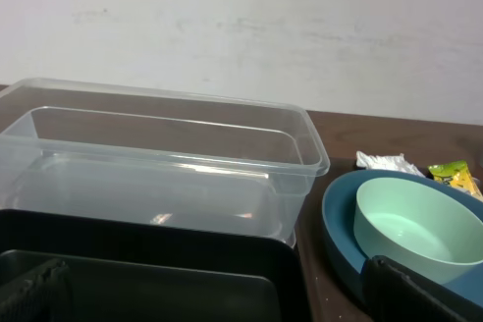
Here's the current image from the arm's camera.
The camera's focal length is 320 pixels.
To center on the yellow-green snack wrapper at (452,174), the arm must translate right.
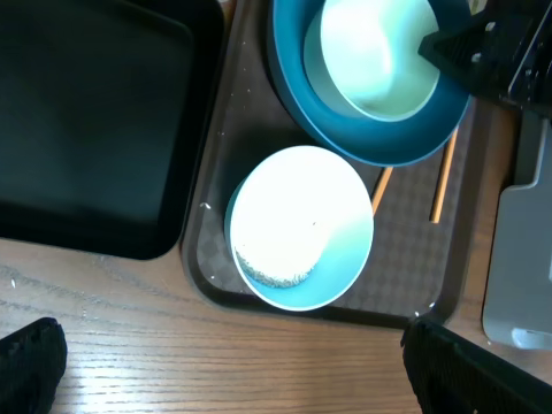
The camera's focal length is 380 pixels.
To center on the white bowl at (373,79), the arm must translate right.
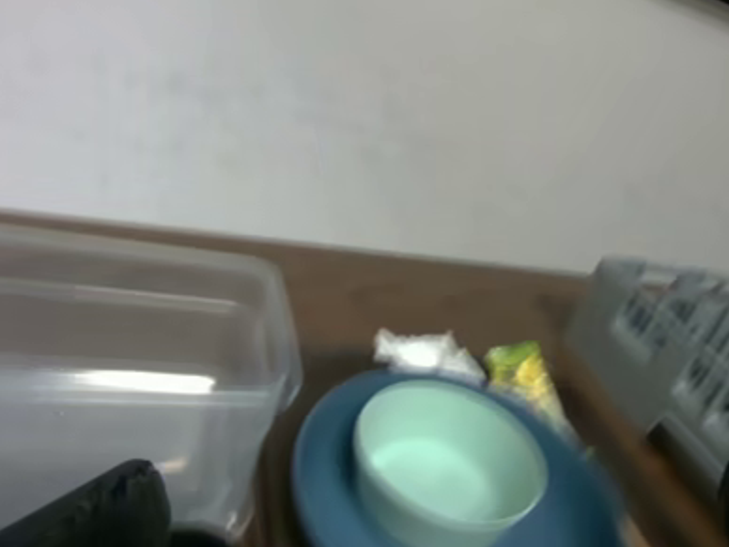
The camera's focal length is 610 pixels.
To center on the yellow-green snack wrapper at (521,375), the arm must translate right.
